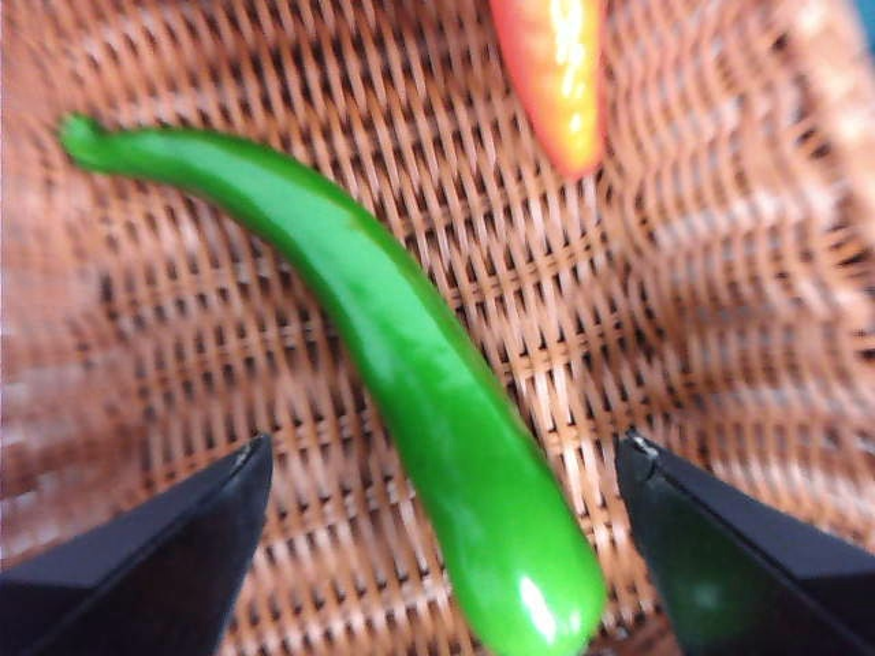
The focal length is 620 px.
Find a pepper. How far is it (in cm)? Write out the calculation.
Location: (395, 349)
Opposite edges: (175, 128), (596, 626)
Size in the image = sqrt((596 - 175)**2 + (626 - 128)**2) = 652 px
True size ~ 14.5 cm
Distance from the camera = focal length * true size / size in the image = 620 * 14.5 / 652 = 13.8 cm
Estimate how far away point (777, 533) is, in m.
0.08
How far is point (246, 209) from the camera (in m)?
0.14
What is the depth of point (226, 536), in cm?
9.3
